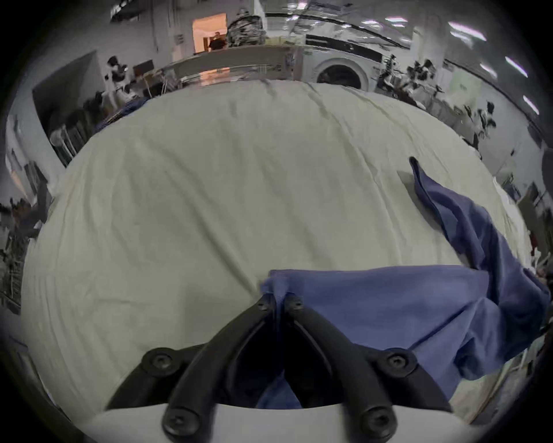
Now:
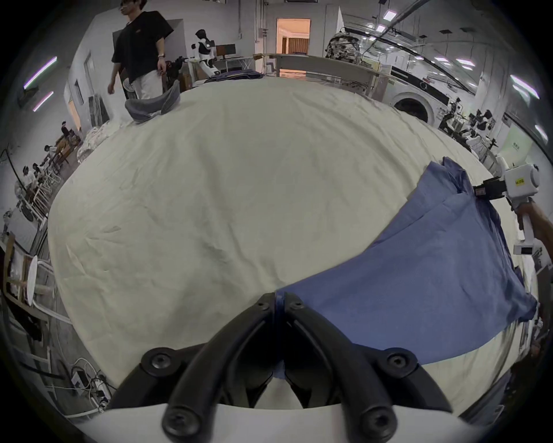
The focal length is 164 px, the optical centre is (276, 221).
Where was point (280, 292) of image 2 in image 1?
moved
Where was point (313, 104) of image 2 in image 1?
[144, 148]
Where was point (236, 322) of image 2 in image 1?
on the gripper
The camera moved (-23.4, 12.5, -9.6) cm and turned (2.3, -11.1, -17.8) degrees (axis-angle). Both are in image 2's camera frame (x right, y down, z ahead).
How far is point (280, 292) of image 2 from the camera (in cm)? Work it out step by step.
In image 1: it moved, so can't triangulate
Depth by eye ~ 11.7 cm
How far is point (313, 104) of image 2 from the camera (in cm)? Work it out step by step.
In image 1: (144, 148)
Lens distortion: too large to triangulate
Depth by eye ~ 34.8 cm
